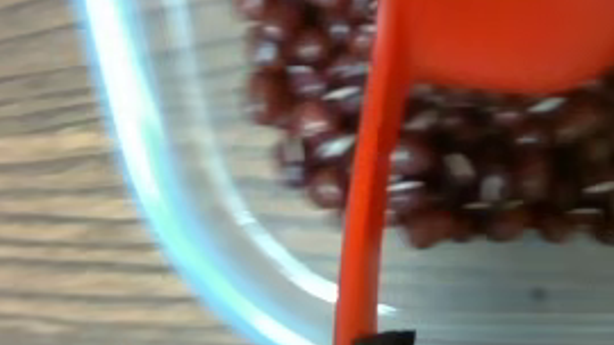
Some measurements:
Q1. closer to camera: pixel (610, 180) or pixel (496, 314)?
A1. pixel (610, 180)

Q2. Pixel (558, 121) — depth (inches)?
A2. 4.5 inches

Q3. Estimate how far pixel (105, 164) lies from pixel (610, 180) in the physical scene. (in inches)
A3. 4.8 inches

Q4. Say whether pixel (221, 35) is located less than 5 inches from the camera that shot this. Yes or no?
A4. no

Q5. distance from camera to pixel (571, 225) (inches)?
A5. 4.5 inches

Q6. What depth does the camera see pixel (471, 155) at (inches)?
A6. 4.6 inches

Q7. I'd like the distance from the camera to pixel (105, 164). (in inches)
A7. 7.4 inches

